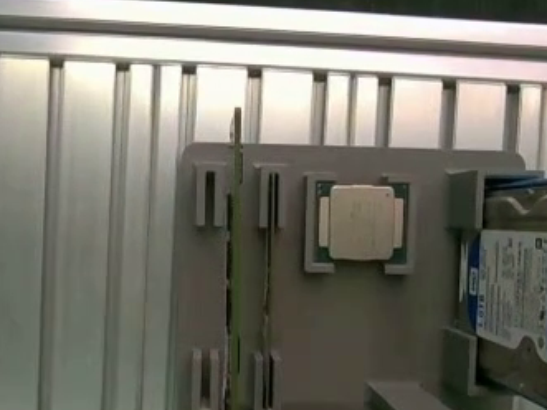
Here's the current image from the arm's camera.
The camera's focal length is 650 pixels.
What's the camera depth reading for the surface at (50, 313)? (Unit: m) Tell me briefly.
The surface at (50, 313) appears at a camera distance of 0.380m.
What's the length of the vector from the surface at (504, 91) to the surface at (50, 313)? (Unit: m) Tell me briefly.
Measured point to point, the surface at (504, 91) and the surface at (50, 313) are 0.309m apart.
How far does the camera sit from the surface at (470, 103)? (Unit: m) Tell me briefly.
Along the camera's viewing axis, the surface at (470, 103) is 0.418m out.
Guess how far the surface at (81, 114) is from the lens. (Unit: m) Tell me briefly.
Along the camera's viewing axis, the surface at (81, 114) is 0.387m out.
